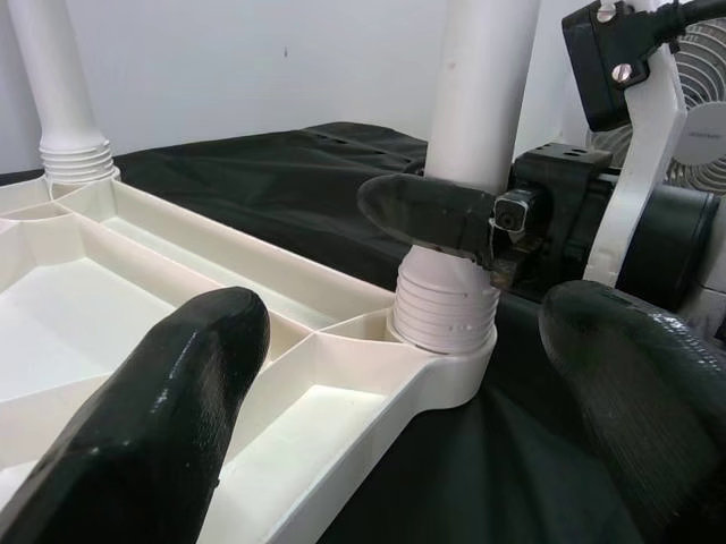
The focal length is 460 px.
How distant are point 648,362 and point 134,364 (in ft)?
0.246

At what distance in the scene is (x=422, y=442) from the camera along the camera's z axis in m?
0.208

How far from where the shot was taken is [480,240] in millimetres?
158

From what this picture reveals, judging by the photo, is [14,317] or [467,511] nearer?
[467,511]

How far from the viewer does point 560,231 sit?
153 mm

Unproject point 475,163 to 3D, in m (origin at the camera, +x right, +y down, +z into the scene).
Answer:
(0.039, -0.039, 0.169)

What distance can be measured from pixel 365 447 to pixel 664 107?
14.8 centimetres

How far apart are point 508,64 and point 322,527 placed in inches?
6.79

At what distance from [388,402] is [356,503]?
0.040 m

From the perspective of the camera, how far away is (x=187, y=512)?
6.5 centimetres

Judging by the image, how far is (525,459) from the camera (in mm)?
206

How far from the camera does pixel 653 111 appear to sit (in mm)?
130

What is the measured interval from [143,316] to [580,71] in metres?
0.236

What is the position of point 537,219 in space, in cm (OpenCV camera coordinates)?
(5.5, -1.7, 14.9)

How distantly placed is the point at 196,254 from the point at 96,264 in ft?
0.211

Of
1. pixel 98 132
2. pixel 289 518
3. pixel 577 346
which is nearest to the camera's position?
pixel 577 346

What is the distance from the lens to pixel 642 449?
69mm

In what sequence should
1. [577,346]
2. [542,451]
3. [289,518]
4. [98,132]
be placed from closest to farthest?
[577,346] < [289,518] < [542,451] < [98,132]

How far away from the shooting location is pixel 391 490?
0.609ft

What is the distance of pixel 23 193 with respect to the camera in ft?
1.045

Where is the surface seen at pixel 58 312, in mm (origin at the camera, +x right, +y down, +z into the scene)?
(-171, 23, 254)

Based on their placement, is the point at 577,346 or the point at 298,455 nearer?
the point at 577,346
